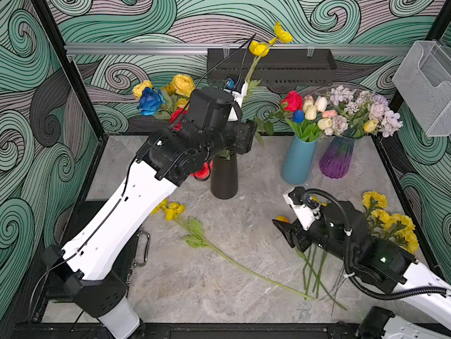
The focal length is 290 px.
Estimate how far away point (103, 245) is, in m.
0.414
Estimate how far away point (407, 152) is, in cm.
110.1
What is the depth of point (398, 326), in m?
0.619
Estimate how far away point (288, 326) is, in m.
0.785
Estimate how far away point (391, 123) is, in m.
0.870
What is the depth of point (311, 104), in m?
0.874
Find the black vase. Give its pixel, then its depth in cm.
(224, 181), 101.2 cm
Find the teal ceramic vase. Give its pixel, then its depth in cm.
(298, 157), 96.6 cm
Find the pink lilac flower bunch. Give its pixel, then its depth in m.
(358, 111), 0.906 m
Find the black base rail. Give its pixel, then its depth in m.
(350, 338), 0.750 m
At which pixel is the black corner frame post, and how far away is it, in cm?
(390, 112), 88.0 cm
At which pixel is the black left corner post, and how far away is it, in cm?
(80, 93), 108.7 cm
